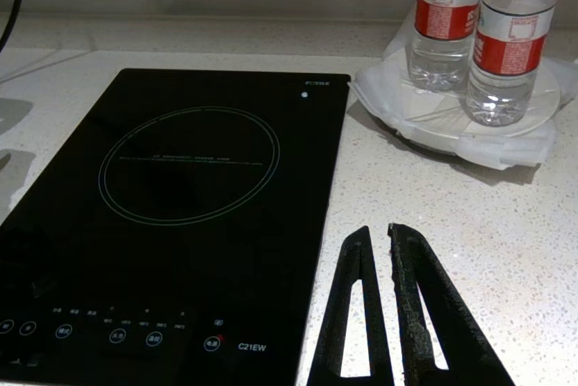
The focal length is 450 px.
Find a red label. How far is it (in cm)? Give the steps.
Location: (506, 58)
Opposite edges: (473, 51), (539, 57)
Size in pixels = sqrt((539 - 473)**2 + (57 - 51)**2) = 66 px
Physical size ~ 5.7 cm
Distance = focal length * physical size / size in pixels = 450 * 5.7 / 66 = 38.9 cm
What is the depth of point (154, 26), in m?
0.590
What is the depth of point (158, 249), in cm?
39.0
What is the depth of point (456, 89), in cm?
47.7
